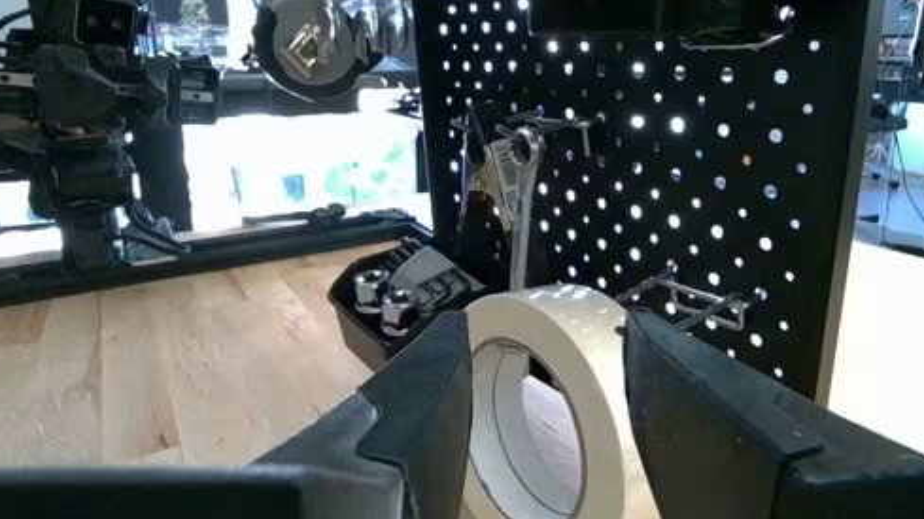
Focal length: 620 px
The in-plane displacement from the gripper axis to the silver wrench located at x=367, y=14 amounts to 8.5 centimetres left and 5.0 centimetres up.
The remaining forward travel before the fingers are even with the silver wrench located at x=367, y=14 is 28.3 centimetres.
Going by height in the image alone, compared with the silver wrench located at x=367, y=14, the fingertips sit lower.
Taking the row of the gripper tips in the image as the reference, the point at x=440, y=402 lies below it.
